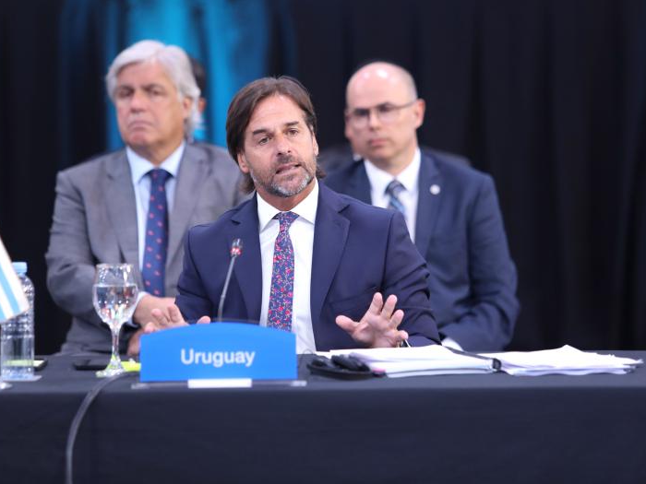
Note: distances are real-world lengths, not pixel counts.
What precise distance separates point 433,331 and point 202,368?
5.31 ft

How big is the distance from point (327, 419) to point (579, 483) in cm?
51

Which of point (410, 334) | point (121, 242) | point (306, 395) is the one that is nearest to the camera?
point (306, 395)

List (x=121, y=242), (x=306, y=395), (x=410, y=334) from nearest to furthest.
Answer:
(x=306, y=395) < (x=410, y=334) < (x=121, y=242)

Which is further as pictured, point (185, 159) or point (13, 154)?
point (13, 154)

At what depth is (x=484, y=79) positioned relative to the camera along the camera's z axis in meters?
11.2

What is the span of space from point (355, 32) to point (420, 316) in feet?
17.4

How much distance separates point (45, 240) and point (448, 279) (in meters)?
3.61

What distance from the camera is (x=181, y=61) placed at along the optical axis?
874cm

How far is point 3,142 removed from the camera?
1148 centimetres

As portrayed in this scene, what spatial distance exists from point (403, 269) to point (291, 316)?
38cm

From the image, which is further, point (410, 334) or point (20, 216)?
point (20, 216)

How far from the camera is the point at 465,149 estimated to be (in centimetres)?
1132

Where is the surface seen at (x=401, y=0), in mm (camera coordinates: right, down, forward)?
(401, -1229, 11226)

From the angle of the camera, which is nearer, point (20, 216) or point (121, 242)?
point (121, 242)

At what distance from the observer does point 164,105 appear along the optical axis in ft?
28.2

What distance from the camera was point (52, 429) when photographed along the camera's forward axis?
4.36m

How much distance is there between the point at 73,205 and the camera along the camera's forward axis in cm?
831

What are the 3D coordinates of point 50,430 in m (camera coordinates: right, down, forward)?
(-0.54, 0.37, 4.36)

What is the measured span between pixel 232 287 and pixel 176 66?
8.64 ft

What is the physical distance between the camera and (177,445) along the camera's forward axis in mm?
4367

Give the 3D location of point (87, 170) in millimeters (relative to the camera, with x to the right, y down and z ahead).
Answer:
(-903, -276, 8452)

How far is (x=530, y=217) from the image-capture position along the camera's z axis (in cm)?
1120
